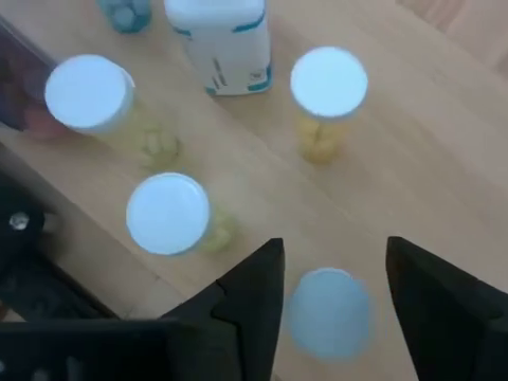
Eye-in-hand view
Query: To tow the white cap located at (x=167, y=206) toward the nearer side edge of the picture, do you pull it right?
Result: no
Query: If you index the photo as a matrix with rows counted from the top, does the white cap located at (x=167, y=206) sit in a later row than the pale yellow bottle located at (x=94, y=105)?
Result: yes
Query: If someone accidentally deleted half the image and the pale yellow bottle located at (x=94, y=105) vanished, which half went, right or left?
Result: left
